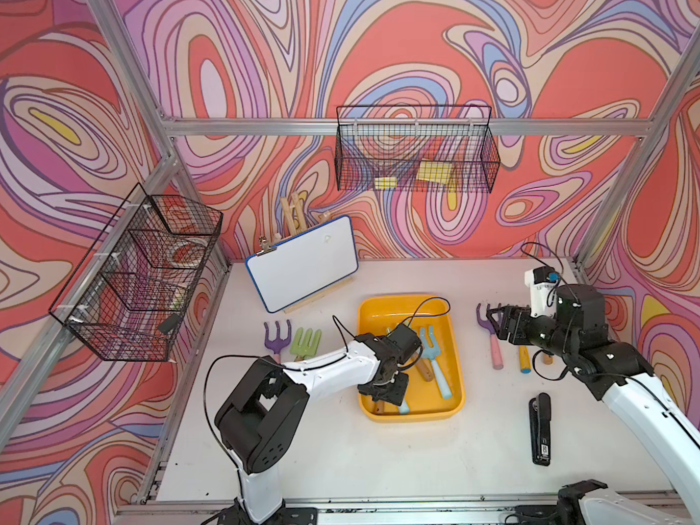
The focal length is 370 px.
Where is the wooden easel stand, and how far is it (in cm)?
(294, 208), 92.3 cm
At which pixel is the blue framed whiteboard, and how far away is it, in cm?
(278, 273), 92.8 cm
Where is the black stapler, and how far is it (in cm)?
(540, 405), 86.6 cm
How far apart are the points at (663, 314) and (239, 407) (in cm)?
95.5
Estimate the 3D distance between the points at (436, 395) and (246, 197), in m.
0.769
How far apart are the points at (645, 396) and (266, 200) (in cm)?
100.5
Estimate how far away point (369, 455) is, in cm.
84.7
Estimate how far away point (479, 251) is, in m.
1.246
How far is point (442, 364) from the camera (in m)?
0.979
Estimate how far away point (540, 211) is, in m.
1.140
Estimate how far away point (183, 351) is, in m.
1.035
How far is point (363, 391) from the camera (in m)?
0.815
